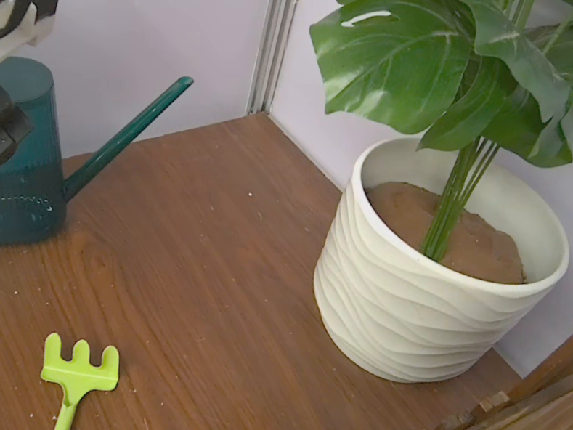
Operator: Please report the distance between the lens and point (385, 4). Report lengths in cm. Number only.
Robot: 34.2
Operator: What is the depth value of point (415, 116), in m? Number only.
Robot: 0.312
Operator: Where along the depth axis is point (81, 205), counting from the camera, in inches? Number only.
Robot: 23.5
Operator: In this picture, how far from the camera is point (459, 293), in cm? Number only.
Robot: 44.2
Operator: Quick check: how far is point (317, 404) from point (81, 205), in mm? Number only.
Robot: 363
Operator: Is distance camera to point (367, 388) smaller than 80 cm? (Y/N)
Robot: Y
